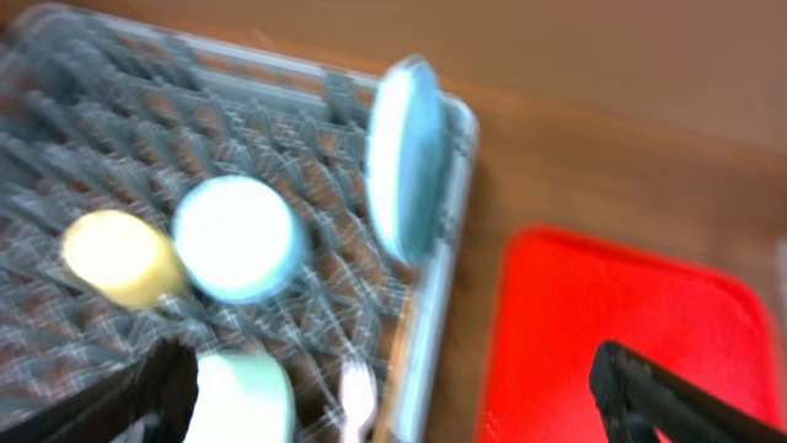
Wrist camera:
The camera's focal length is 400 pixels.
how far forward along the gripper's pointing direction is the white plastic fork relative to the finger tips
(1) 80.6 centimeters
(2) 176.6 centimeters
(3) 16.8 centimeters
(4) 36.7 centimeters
3

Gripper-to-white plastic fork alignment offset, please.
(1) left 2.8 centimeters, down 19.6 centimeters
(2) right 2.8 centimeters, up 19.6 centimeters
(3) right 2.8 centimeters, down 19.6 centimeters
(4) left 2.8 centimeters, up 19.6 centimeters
1

